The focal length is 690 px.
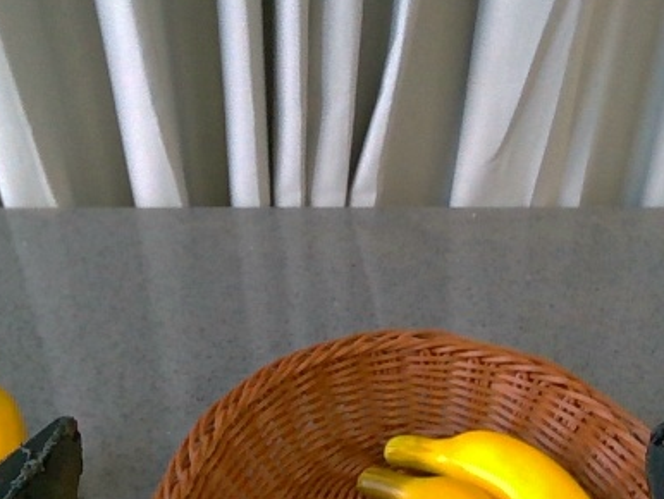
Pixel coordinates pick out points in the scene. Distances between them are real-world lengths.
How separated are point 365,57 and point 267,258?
19.7cm

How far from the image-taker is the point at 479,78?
61.2 centimetres

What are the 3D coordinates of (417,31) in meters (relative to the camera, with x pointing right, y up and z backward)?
(0.073, 0.186, -0.601)

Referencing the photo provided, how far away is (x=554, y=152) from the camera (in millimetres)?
646

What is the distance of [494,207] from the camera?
68.6 centimetres

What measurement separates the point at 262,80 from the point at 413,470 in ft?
1.294

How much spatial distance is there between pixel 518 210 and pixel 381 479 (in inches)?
16.01

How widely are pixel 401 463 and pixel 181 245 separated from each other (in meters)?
0.338

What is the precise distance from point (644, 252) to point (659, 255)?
13 mm

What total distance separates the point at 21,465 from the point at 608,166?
67.2 centimetres

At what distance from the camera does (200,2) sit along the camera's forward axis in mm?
612

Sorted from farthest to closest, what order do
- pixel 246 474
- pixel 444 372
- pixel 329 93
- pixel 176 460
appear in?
pixel 329 93 > pixel 444 372 > pixel 246 474 > pixel 176 460

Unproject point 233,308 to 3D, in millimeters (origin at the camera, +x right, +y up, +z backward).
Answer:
(-78, -47, -537)

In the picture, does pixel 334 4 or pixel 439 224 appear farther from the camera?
pixel 439 224

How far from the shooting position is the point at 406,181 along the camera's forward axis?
0.683m

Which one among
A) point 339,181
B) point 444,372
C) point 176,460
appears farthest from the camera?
point 339,181

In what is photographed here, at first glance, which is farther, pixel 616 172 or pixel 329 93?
pixel 616 172

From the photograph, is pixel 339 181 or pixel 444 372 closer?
pixel 444 372

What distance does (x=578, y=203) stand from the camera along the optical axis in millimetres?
679

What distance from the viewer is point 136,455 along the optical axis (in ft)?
1.324

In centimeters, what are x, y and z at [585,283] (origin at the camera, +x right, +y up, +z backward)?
(20.9, -2.8, -57.1)

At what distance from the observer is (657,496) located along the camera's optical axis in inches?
3.85

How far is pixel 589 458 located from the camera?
13.46 inches
